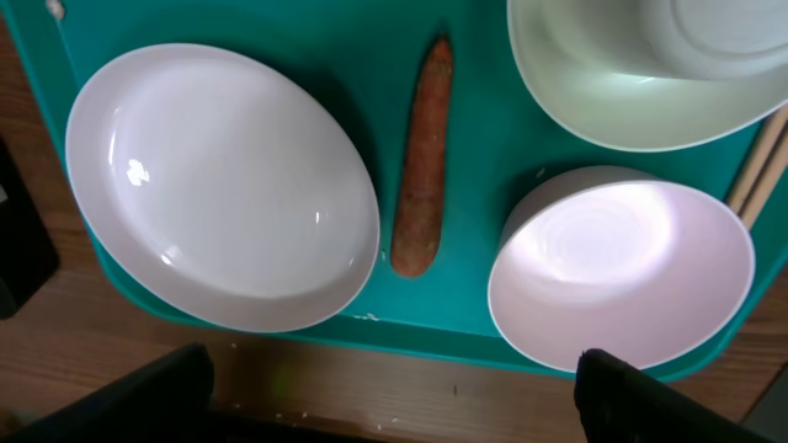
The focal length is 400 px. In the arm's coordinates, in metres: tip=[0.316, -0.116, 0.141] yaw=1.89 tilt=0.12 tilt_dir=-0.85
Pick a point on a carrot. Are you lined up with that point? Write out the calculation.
Carrot: pixel (420, 208)
Going straight down, the gripper lands at: (421, 171)
Error right in the image ≈ 0.001 m
Error up in the image ≈ -0.020 m
Image right, in the arm's axes = (cos(yaw), sin(yaw)) = (cos(1.89), sin(1.89)) = (-0.314, 0.949)
Image up, in the arm's axes = (-sin(yaw), cos(yaw)) = (-0.949, -0.314)
Move = error right × image right + error up × image up = 0.001 × (-0.314, 0.949) + (-0.020) × (-0.949, -0.314) = (0.019, 0.007) m
Goal = tip + move = (0.316, -0.116) + (0.019, 0.007) = (0.335, -0.109) m
Distance to move = √(0.019² + 0.007²) = 0.02025 m
Lined up (within 0.02 m)? 0.02025 ≥ 0.02, so no
